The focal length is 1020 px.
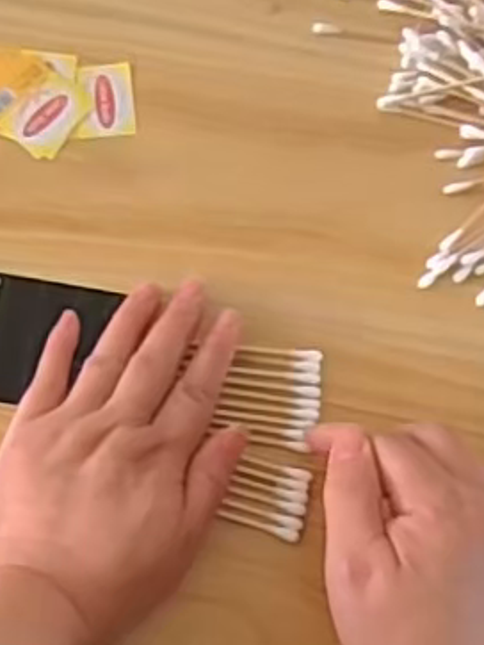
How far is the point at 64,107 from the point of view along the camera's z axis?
19.62 inches

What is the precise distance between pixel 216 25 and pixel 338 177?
0.329ft

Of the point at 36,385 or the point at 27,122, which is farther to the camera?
the point at 27,122

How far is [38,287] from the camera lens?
465 mm

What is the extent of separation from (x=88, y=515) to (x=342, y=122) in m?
0.24

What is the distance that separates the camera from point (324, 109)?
0.52m

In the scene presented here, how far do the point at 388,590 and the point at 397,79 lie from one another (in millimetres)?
262

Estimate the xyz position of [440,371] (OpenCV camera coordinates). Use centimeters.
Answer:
(8.9, 2.3, 47.8)

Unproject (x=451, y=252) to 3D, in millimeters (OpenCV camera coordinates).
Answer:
(97, -32, 496)

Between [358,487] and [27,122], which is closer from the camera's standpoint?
[358,487]

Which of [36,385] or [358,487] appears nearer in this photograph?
[358,487]

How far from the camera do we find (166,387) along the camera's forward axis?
43.9 cm

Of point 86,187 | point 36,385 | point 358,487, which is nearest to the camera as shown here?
point 358,487

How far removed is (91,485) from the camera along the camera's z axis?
401 millimetres

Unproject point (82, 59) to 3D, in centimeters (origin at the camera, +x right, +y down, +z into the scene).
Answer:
(-7.9, -13.0, 50.7)

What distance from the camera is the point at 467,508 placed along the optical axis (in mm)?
390

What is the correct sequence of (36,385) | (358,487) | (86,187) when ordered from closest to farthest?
1. (358,487)
2. (36,385)
3. (86,187)

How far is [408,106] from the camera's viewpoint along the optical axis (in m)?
0.52

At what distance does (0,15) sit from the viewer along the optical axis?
0.51 meters

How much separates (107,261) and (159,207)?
0.04 metres

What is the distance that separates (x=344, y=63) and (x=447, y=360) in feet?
0.52

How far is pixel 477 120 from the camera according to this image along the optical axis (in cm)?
51.8

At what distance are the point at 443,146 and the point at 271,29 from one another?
0.10 meters
